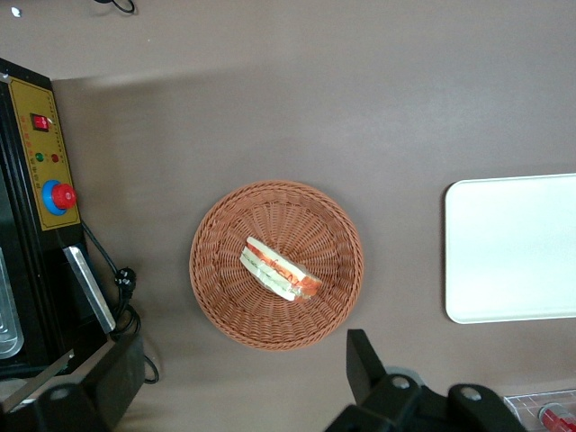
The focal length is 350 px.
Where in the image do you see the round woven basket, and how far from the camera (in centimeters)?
[221,296], 62.4 centimeters

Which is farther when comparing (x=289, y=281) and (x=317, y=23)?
(x=317, y=23)

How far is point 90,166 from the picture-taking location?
2.066 ft

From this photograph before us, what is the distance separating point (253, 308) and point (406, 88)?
477 millimetres

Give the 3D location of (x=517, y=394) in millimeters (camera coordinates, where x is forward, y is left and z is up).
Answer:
(669, -437, -336)

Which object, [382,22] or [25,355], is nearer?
[25,355]

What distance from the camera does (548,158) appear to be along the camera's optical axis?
24.40 inches

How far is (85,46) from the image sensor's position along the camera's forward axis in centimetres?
60.7

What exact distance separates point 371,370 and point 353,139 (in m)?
0.546

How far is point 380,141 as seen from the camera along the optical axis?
0.620m

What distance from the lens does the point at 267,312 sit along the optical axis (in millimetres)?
637

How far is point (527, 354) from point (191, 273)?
64.5 centimetres

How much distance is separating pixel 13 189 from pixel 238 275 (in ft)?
1.178

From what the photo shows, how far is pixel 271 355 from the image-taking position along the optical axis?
66.6 centimetres

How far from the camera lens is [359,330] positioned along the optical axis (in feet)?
0.478

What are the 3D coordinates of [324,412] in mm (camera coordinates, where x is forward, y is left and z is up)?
(678, -66, -375)

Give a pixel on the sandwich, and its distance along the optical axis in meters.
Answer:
(280, 269), 0.542 meters

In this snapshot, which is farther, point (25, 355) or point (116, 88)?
point (116, 88)

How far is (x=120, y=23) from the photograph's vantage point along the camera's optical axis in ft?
1.977
